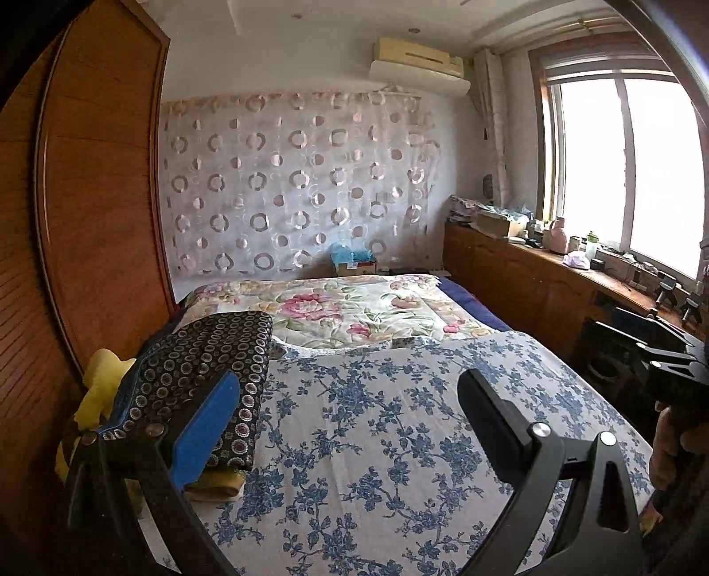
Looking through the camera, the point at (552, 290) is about 1.21 m away.
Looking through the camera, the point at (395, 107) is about 1.72 m away.
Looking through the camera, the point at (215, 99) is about 1.44 m away.
